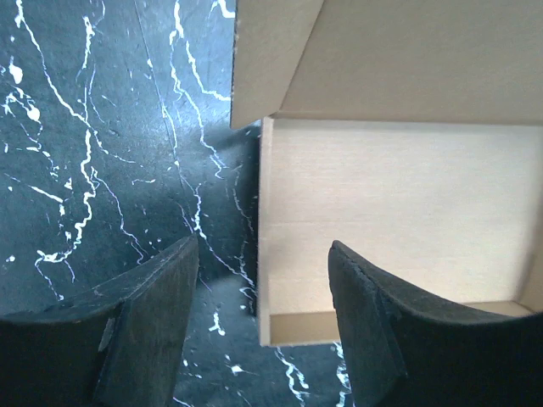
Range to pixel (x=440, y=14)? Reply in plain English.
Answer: Pixel (x=440, y=14) lies at roughly 9.5 cm from the camera.
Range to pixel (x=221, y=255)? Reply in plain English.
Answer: Pixel (x=221, y=255) lies at roughly 21.1 cm from the camera.
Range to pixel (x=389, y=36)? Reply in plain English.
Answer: Pixel (x=389, y=36) lies at roughly 10.5 cm from the camera.
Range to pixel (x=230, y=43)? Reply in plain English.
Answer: Pixel (x=230, y=43) lies at roughly 20.0 cm from the camera.
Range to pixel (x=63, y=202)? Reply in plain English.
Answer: Pixel (x=63, y=202) lies at roughly 18.8 cm from the camera.
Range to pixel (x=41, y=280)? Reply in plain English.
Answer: Pixel (x=41, y=280) lies at roughly 18.9 cm from the camera.
